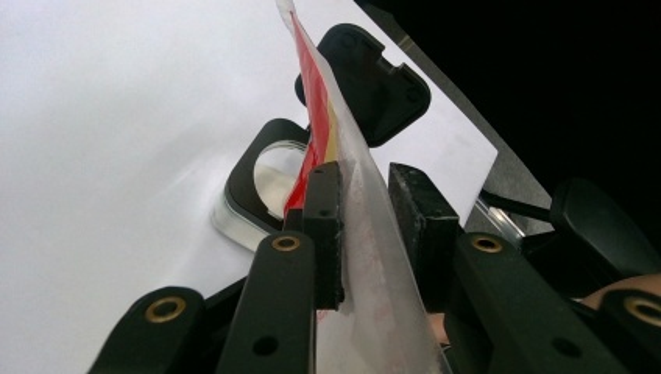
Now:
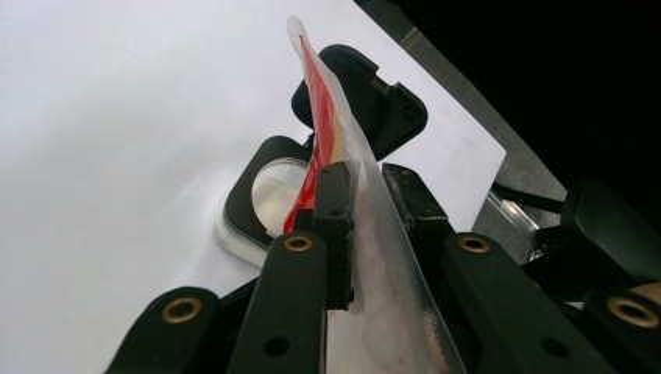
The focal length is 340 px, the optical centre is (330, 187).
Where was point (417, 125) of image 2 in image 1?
[420, 107]
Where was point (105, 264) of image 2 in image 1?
[99, 243]
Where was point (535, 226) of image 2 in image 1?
[521, 234]
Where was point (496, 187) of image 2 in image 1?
[484, 193]
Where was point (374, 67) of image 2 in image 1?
[381, 47]
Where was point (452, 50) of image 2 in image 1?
[444, 58]
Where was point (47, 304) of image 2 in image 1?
[38, 282]
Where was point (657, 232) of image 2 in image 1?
[641, 231]
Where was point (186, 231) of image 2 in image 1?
[183, 214]
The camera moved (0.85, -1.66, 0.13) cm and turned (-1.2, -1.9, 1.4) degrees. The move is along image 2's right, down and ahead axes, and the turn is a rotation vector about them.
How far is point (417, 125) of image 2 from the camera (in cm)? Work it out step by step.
Same point in image 1: (420, 107)
Lens distortion: small
With the camera's turn undone = (420, 107) rotated by (1.2, 1.9, -1.4) degrees = (431, 96)
Shift in y = 96 - 125 = -29 px
Pixels from centre = 96 - 187 = -91 px
Depth = (focal length * move down - pixels from centre * move ahead) / shift = (340 * (-1.66) - (-91) * 0.13) / (-29) = (-564.4 - (-11.83)) / (-29) = -552.57 / (-29) = 19.1 cm
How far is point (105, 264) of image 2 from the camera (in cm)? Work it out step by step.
Same point in image 1: (99, 243)
Lens distortion: small
With the camera's turn undone = (99, 243) rotated by (1.2, 1.9, -1.4) degrees = (117, 240)
Shift in y = 240 - 264 = -24 px
Pixels from centre = 240 - 187 = 53 px
Depth = (focal length * move down - pixels from centre * move ahead) / shift = (340 * (-1.66) - 53 * 0.13) / (-24) = (-564.4 - 6.89) / (-24) = -571.29 / (-24) = 23.8 cm
